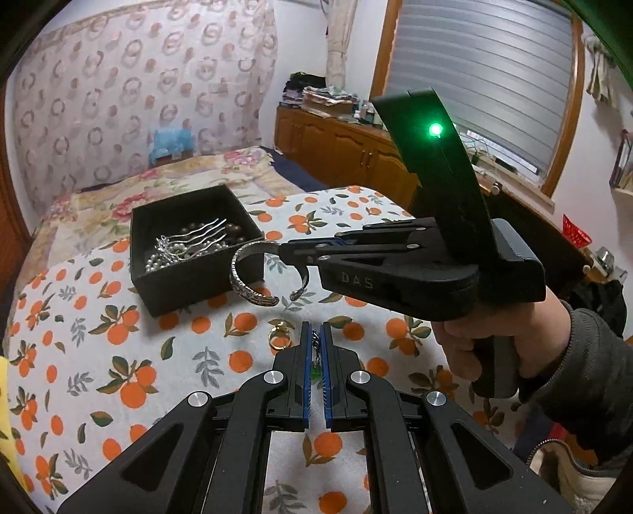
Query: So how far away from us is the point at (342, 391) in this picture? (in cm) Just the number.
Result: 7.8
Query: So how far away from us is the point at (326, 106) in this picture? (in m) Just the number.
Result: 1.488
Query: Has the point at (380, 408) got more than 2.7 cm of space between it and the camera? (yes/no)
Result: yes
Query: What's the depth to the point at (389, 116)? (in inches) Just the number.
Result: 3.4
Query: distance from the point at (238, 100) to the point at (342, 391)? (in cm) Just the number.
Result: 220.4
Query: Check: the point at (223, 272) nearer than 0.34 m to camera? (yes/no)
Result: yes
